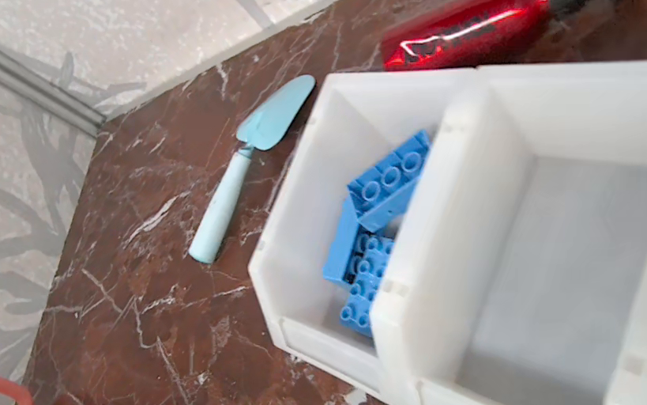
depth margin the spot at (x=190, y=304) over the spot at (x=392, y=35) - 110 mm
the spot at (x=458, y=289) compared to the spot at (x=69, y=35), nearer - the spot at (x=458, y=289)
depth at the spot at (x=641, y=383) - 186 mm
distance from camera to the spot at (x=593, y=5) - 364 mm
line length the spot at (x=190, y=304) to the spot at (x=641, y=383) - 417 mm
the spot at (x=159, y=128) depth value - 715 mm
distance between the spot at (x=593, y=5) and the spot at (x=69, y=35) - 651 mm
